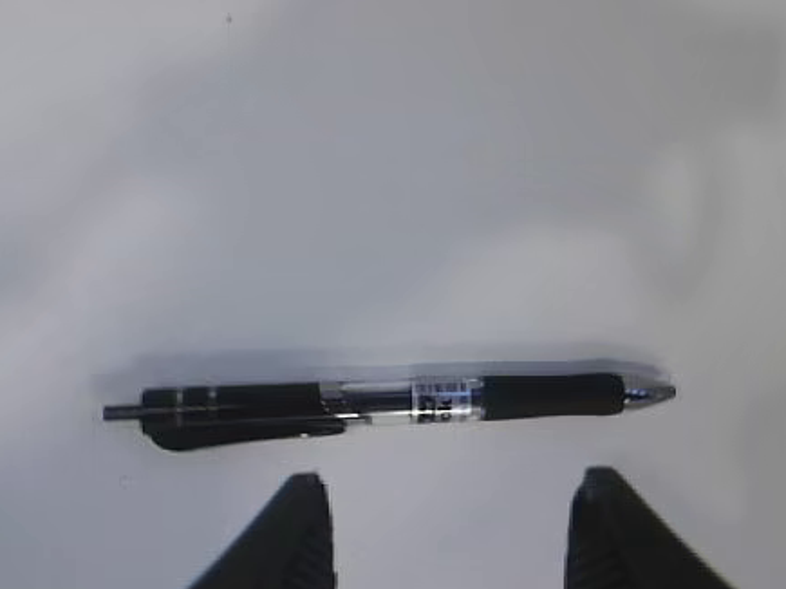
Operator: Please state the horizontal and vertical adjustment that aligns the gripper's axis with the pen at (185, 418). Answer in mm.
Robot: It's 62 millimetres left and 39 millimetres down.
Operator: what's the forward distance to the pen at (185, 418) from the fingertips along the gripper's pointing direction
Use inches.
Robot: 3 inches along the approach axis.
